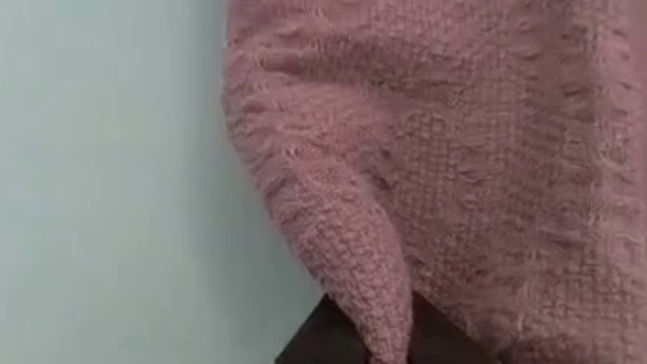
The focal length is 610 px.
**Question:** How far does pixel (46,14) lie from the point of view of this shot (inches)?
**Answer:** 6.6 in.

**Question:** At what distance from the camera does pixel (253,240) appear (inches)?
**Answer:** 6.0 in.

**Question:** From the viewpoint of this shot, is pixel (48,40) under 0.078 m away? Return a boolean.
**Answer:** False

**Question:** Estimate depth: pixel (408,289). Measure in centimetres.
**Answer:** 9.4 cm.

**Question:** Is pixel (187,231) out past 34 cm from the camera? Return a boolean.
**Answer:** False

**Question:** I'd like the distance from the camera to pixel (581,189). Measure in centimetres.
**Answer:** 12.1 cm.

